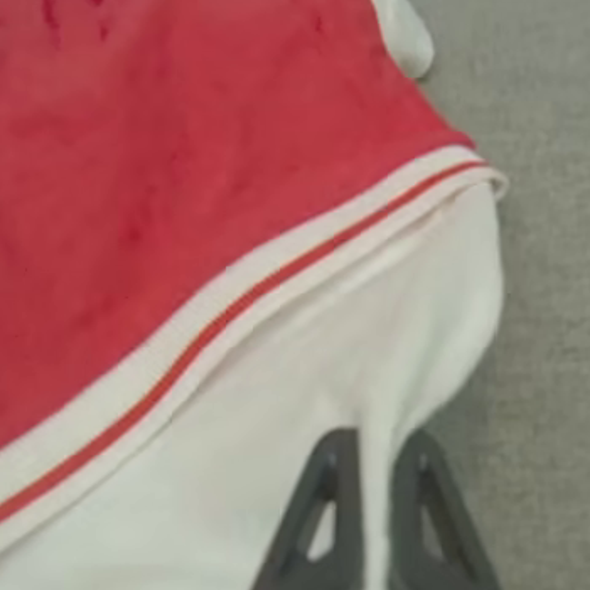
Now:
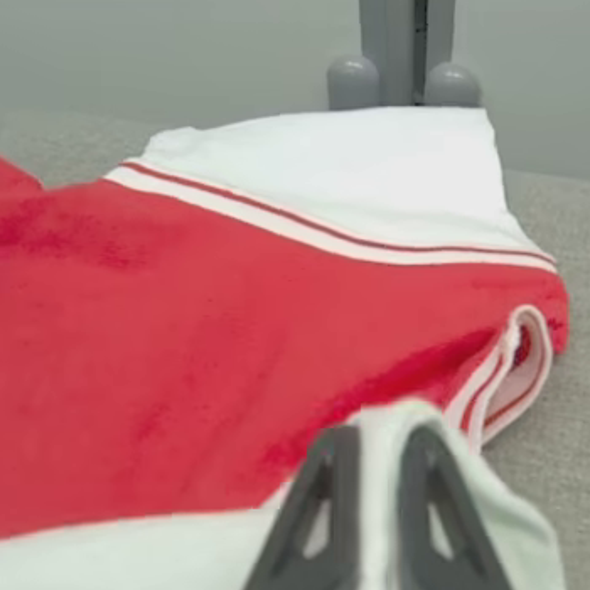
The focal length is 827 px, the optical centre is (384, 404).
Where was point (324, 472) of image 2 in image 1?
on the gripper
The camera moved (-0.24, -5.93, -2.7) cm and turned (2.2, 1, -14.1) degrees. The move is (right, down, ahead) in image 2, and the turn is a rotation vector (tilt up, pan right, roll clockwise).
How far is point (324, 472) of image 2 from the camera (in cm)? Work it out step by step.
Same point in image 1: it moves with the camera, so can't triangulate
Depth ~ 9.4 cm
